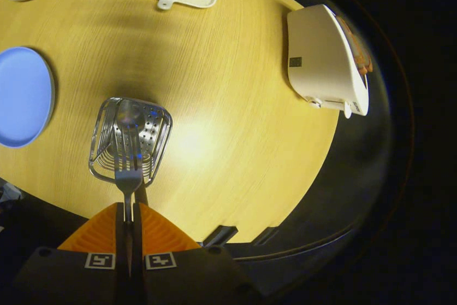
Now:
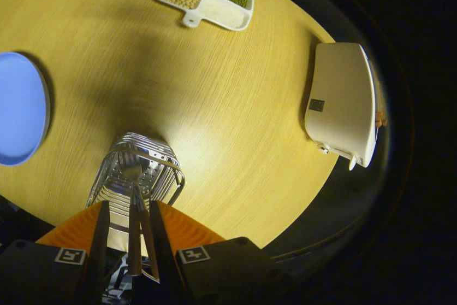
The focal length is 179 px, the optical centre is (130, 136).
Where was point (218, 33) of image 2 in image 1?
[190, 12]
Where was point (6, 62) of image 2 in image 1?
[14, 55]
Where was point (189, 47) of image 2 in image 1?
[166, 26]
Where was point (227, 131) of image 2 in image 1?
[213, 92]
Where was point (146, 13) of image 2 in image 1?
[127, 4]
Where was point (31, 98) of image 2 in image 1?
[37, 83]
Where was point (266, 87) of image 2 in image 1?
[243, 52]
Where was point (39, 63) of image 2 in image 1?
[42, 53]
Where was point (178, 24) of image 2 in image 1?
[155, 9]
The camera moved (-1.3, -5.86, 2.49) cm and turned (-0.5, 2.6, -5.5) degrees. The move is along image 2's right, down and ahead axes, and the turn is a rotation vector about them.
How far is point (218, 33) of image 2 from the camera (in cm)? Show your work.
In image 1: (190, 12)
Lens distortion: too large to triangulate
Depth ≈ 19.5 cm
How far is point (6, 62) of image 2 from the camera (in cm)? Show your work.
In image 1: (14, 55)
Lens distortion: too large to triangulate
Depth ≈ 22.9 cm
